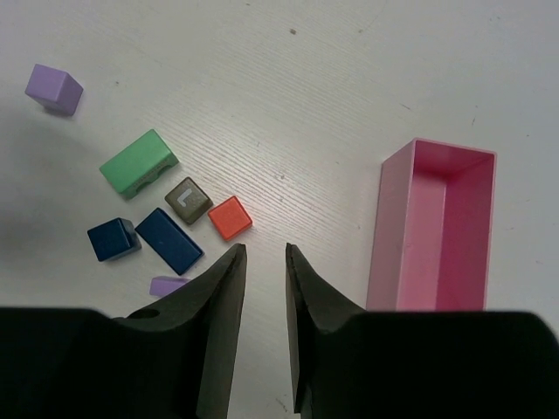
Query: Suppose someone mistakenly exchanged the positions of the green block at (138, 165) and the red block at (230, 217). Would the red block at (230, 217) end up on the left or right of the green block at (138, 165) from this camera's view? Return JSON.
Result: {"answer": "left"}
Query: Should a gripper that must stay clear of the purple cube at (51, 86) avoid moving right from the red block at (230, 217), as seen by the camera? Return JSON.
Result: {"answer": "no"}
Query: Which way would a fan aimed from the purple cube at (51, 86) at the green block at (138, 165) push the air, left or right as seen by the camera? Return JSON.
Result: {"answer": "right"}
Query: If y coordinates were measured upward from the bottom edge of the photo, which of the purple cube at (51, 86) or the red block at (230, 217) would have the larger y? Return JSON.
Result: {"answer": "the purple cube"}
